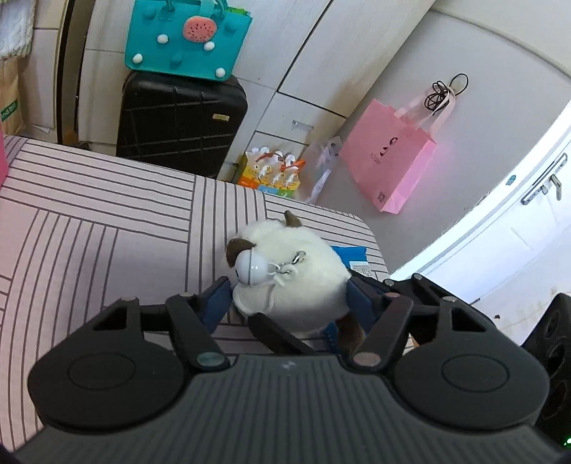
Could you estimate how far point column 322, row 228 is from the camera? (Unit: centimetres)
about 28.0cm
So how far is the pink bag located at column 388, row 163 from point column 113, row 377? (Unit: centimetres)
about 80.6cm
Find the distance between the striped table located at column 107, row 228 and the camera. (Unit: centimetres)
about 15.8cm
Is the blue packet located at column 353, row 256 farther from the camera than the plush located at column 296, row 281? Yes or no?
yes
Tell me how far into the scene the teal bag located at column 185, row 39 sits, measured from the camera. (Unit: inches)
about 19.5in
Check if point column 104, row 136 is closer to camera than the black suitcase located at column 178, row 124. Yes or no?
no
